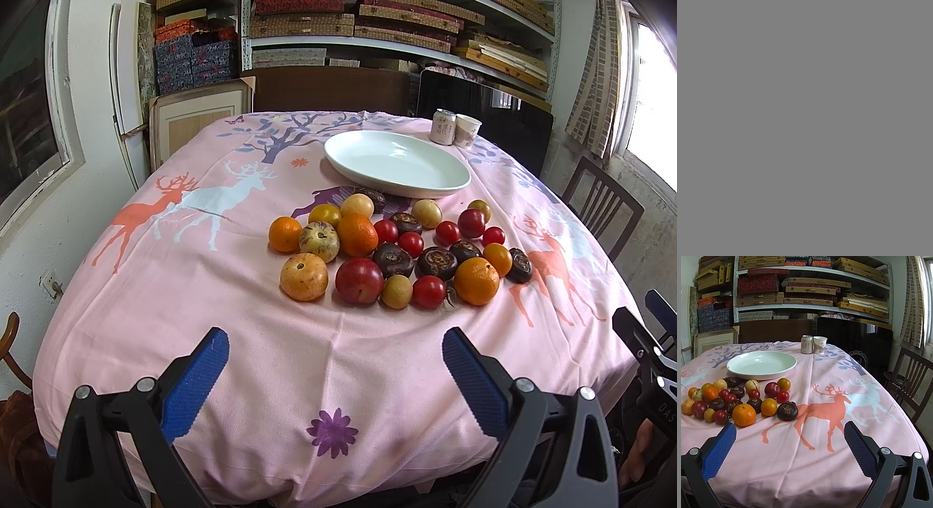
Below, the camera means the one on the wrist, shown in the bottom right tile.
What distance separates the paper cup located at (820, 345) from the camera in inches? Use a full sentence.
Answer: From the viewpoint of this photo, the paper cup located at (820, 345) is 25.5 in away.
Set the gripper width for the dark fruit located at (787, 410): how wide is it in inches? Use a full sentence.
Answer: Measured across, the dark fruit located at (787, 410) comes to 1.7 in.
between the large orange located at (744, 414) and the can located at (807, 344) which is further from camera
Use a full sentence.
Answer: Of the large orange located at (744, 414) and the can located at (807, 344), the one with the larger depth is the can.
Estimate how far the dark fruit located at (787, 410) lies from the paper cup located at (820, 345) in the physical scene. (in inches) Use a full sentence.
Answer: The distance of the paper cup located at (820, 345) from the dark fruit located at (787, 410) is about 18.9 in.
